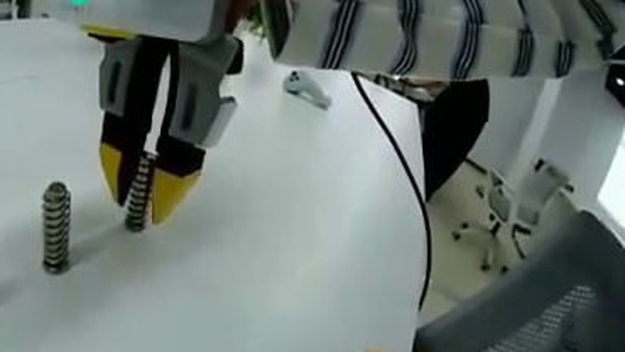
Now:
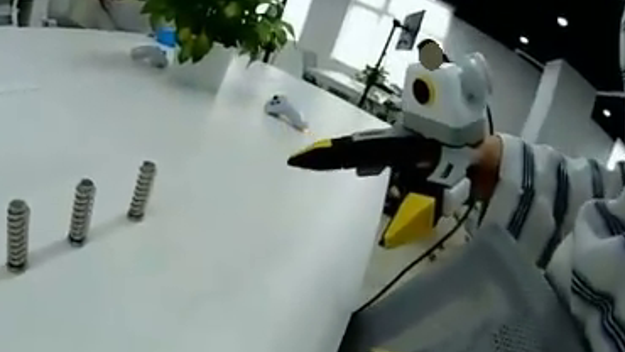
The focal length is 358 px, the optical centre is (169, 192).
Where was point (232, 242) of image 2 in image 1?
[259, 252]
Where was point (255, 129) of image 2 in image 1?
[273, 110]
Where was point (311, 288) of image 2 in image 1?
[361, 305]
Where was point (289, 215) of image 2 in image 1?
[324, 209]
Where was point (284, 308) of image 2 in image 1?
[331, 339]
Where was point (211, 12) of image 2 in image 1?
out of view
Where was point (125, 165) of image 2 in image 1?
hidden
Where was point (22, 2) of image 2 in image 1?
out of view
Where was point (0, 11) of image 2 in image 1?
out of view
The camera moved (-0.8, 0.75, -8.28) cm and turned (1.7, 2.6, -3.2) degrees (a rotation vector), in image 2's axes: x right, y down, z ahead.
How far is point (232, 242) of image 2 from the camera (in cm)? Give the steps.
Same point in image 1: (259, 252)
Lens distortion: small
With the camera's turn undone = (259, 252) rotated by (-1.7, -2.6, 3.2) degrees = (239, 267)
Disparity in y = 267 - 242 = 25 px
Pixels from centre = 267 - 192 = 75 px
Depth = (focal length × move down - pixels from centre × move ahead) / disparity = (358 × 0.75 - 75 × (-8.28)) / 25 = (268.5 - (-621)) / 25 = 889.5 / 25 = 35.6 cm
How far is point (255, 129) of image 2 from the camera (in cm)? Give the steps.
Same point in image 1: (273, 110)
Lens distortion: small
With the camera's turn undone = (273, 110) rotated by (-1.7, -2.6, 3.2) degrees = (259, 127)
Disparity in x = 259 - 255 = 4 px, too small to triangulate
Depth by eye ≈ 71.8 cm
